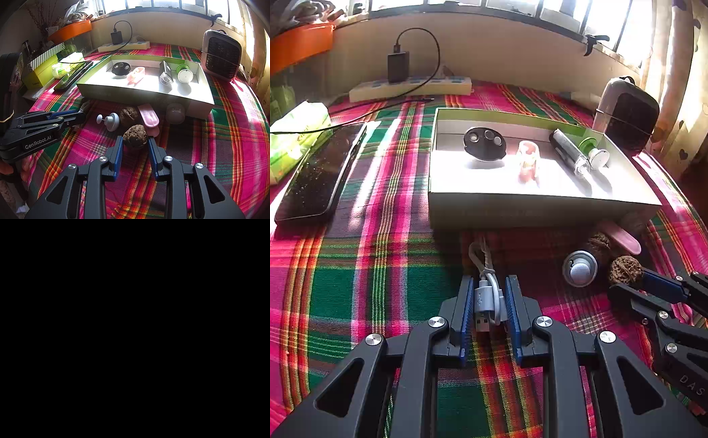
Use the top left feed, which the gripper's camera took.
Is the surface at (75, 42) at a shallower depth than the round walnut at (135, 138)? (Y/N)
N
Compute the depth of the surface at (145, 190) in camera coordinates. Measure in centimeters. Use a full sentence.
The surface at (145, 190) appears at a camera distance of 9.1 centimeters.
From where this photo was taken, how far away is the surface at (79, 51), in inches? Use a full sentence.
Relative to the camera, the surface at (79, 51) sits at a depth of 17.9 inches.
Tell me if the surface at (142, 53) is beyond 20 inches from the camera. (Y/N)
N
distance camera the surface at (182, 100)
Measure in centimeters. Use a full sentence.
Along the camera's viewing axis, the surface at (182, 100) is 12.8 centimeters out.
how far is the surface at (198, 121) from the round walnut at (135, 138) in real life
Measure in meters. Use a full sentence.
The actual distance between the round walnut at (135, 138) and the surface at (198, 121) is close to 0.105 meters.
